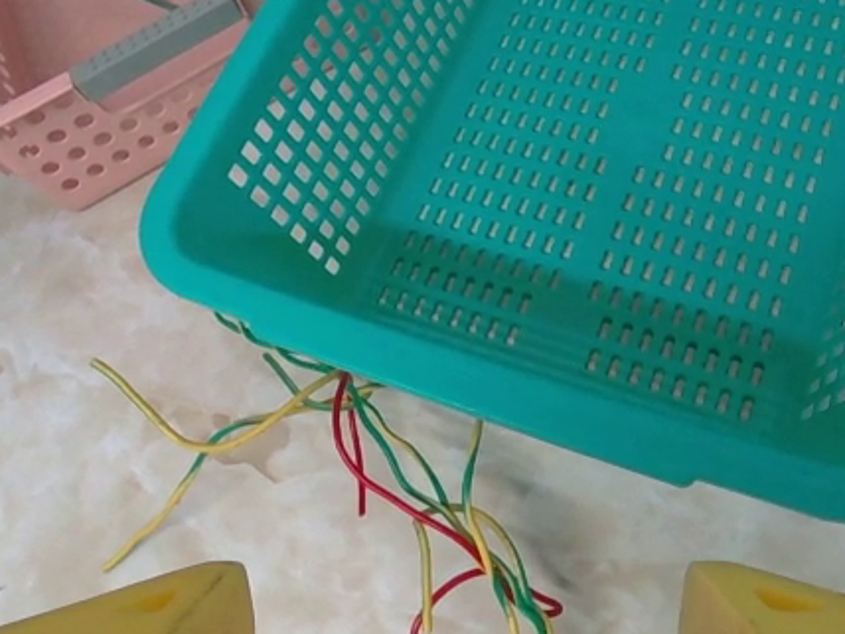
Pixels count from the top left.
> I'd like the distance from the camera to the teal basket at (x=622, y=141).
~362 millimetres
> How far are the tips of the gripper jaws from the pink basket at (x=74, y=85)?
~324 millimetres
> The teal basket at (x=622, y=141), relative to the gripper: left side or right side?
right
